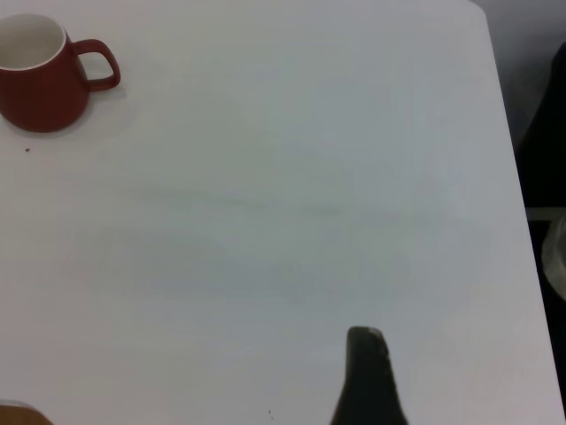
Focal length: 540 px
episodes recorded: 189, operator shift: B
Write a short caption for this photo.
A dark red mug sits near the corner of a mostly bare white table.
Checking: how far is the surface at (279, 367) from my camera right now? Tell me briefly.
Approximately 0.454m.
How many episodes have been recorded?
189 episodes
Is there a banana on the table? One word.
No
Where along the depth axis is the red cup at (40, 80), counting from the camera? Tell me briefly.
Roughly 0.494m from the viewpoint.
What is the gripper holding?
The gripper doesn't appear to be holding or touching anything.
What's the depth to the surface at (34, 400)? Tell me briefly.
Roughly 0.430m.
